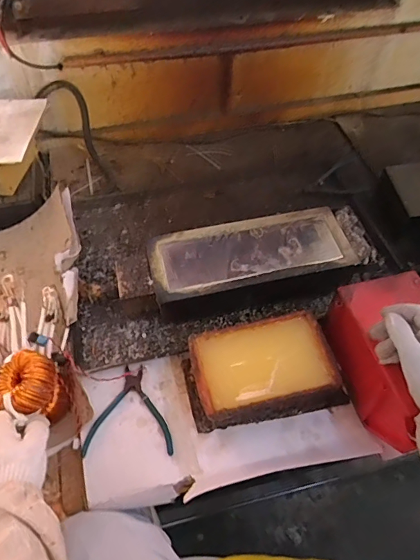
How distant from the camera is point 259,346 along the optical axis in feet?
2.063

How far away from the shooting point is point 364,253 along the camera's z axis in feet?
2.298

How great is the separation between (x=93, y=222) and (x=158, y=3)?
45.9 centimetres

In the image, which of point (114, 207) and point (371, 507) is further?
point (371, 507)

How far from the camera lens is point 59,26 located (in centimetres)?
85.1

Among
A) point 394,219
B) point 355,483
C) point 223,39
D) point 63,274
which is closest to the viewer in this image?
point 63,274

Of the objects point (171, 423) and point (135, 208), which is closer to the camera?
point (171, 423)

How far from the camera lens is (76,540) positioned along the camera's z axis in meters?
0.513

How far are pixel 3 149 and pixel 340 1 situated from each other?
813 mm

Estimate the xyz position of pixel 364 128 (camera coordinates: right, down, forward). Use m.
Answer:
(0.415, -0.405, 1.122)

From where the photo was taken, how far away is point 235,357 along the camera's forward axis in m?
0.618

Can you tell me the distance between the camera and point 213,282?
67.3cm

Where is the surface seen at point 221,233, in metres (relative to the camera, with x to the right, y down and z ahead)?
(0.020, -0.081, 0.737)

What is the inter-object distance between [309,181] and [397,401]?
0.572m

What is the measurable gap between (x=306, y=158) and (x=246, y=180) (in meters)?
0.208

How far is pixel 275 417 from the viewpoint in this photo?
61.7cm

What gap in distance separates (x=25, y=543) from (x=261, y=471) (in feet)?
0.929

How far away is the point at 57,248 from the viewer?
75.9cm

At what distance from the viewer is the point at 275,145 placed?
3.488 ft

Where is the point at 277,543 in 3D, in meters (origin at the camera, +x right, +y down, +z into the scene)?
(0.185, 0.725, 1.143)

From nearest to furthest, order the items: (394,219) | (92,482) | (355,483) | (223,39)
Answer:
(92,482) → (394,219) → (223,39) → (355,483)

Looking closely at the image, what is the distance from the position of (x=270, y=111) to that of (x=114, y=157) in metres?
0.420

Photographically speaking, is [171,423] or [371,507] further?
[371,507]
